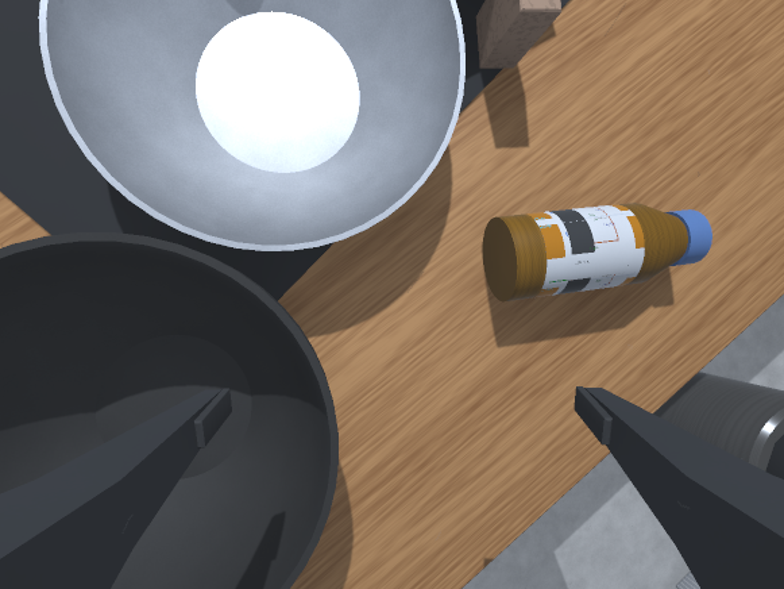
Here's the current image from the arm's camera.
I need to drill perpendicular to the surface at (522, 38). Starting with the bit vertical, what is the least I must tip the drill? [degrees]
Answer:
90
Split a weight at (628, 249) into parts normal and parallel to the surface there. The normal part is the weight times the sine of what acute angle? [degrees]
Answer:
83
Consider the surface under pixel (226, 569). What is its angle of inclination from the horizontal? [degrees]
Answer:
64
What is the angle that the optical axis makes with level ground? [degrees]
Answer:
81
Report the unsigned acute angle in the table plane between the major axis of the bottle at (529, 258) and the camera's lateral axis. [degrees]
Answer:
7
